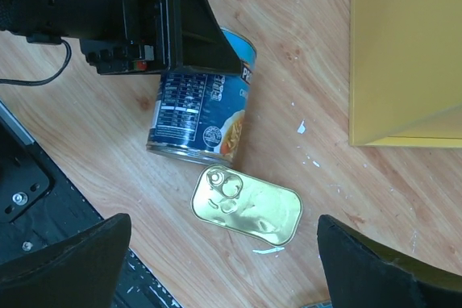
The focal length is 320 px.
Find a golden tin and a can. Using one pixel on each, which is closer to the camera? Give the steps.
Golden tin: at (234, 200), depth ≈ 29.2 cm
Can: at (200, 109), depth ≈ 25.7 cm
Depths: 25.7 < 29.2
Closer: can
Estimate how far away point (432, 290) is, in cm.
6.3
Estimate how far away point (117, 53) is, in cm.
21.4
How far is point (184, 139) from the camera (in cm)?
25.8
